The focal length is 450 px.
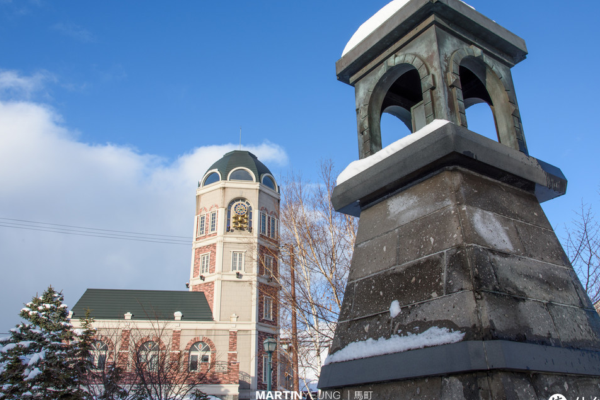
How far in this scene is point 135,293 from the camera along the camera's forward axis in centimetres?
3158

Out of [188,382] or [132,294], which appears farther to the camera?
[132,294]

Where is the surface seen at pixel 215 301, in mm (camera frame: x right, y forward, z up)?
(-5526, 29794, -6678)

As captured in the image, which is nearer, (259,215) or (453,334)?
(453,334)

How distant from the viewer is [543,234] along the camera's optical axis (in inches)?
111

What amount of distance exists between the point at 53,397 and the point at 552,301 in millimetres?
19090

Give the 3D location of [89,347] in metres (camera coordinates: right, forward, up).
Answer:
(-8.59, 18.72, -6.04)

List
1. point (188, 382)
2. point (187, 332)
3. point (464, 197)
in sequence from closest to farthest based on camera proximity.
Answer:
point (464, 197) < point (188, 382) < point (187, 332)

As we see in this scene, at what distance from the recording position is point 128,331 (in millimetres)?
27086

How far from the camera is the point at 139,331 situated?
2751 centimetres

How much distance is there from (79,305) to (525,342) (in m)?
33.2

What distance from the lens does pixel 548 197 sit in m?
3.19

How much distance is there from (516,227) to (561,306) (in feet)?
1.67

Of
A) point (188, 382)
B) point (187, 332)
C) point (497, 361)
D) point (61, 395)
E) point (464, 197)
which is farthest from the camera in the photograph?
point (187, 332)

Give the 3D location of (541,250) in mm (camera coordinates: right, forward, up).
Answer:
(1469, 2681, -307)

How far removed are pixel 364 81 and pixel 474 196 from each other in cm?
162

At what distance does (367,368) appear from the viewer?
2442 mm

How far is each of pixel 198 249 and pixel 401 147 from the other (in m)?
30.6

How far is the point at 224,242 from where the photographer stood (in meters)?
31.3

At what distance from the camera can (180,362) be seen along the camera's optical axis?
67.7 ft

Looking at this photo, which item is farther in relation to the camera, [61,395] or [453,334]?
[61,395]

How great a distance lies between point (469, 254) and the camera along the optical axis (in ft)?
7.54

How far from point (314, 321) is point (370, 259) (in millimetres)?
11263
